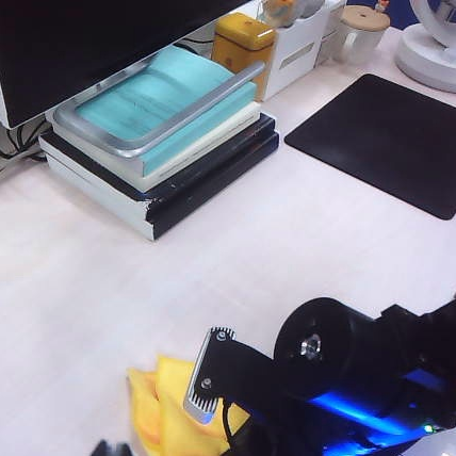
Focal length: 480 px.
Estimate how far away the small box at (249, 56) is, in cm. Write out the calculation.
True span ≈ 9.6 cm
Opposite edges: (213, 49), (271, 61)
Apparent span = √((271 - 213)² + (61 - 49)²) = 59 px
Depth = focal length × true span / apparent span = 480 × 9.6 / 59 = 78.1 cm
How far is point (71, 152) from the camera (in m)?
0.654
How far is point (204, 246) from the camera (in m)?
0.624
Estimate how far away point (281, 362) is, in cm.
29.8
